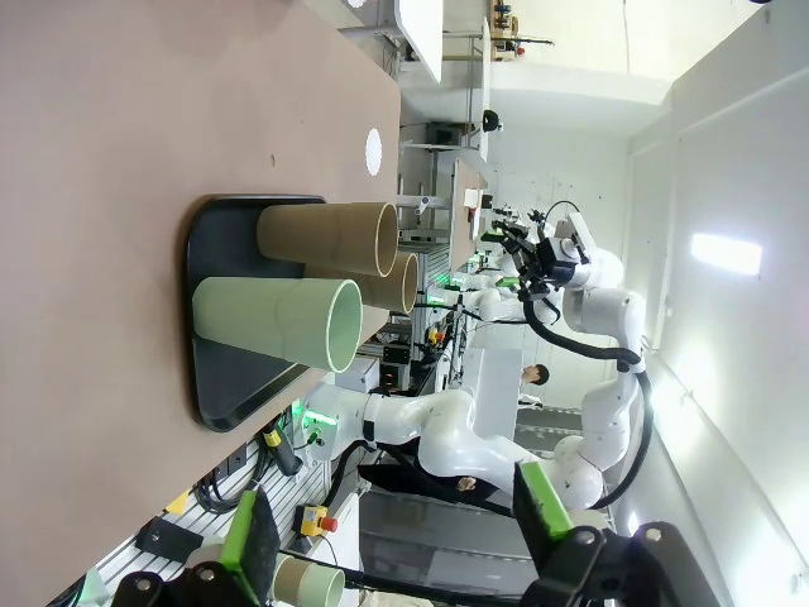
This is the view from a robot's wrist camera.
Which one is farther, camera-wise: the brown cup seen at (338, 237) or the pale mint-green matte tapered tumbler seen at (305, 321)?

The brown cup.

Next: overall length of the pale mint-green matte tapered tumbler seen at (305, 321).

169 mm.

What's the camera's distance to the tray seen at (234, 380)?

520 mm.

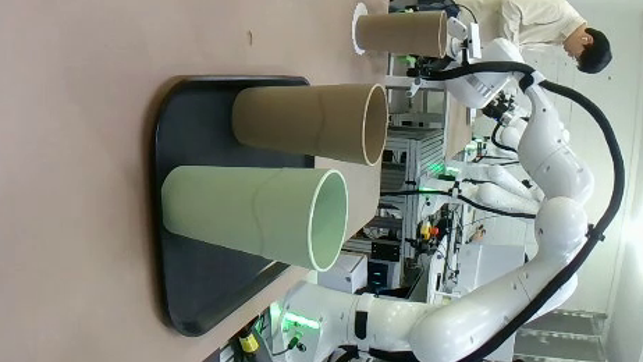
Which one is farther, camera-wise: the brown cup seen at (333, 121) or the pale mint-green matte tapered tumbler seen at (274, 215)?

The brown cup.

